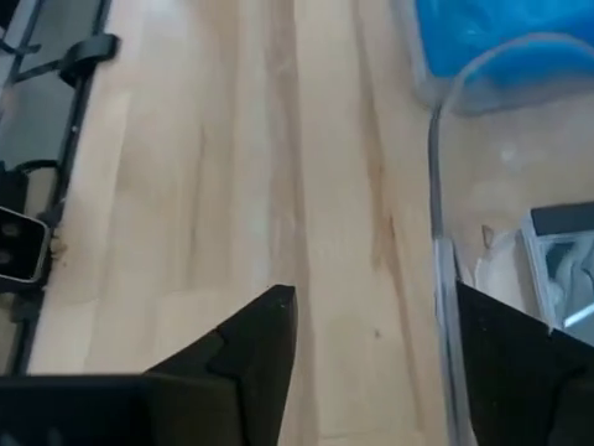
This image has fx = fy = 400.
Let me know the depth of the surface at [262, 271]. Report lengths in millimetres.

226 millimetres

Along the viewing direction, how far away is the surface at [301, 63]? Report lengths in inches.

10.9 inches

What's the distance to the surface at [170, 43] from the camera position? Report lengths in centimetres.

34.1 centimetres

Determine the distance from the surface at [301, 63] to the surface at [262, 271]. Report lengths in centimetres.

14.7 centimetres

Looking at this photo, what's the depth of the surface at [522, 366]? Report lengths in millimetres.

65 millimetres

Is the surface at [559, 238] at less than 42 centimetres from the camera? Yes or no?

Yes

